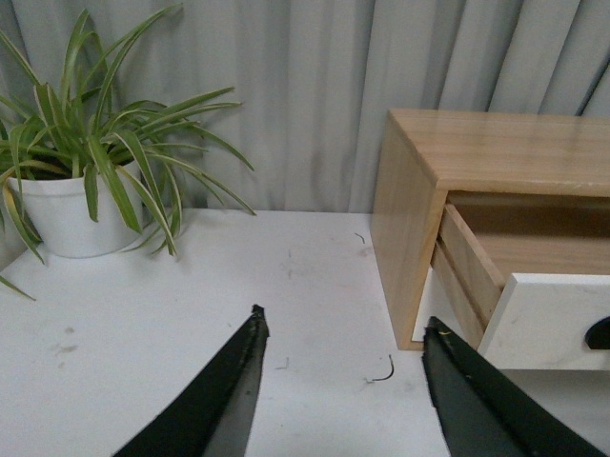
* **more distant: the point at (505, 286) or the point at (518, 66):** the point at (518, 66)
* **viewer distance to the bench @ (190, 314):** 47.3 cm
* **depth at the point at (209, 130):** 62.5 cm
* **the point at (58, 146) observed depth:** 50.7 cm
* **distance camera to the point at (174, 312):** 47.5 cm
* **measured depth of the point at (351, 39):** 54.7 cm
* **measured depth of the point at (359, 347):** 43.7 cm
